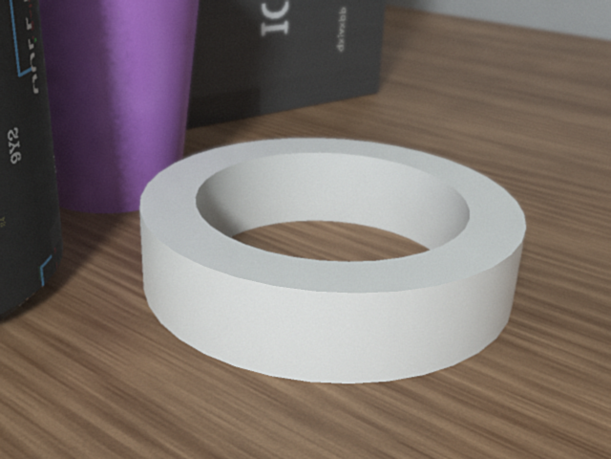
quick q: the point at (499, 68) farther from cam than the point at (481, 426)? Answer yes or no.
Yes.
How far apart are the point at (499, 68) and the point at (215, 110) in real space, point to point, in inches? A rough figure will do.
8in.
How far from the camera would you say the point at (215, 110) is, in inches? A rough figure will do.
14in.
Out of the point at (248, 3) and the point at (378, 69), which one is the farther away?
The point at (378, 69).
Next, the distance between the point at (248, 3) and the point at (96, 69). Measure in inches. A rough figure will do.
5in.
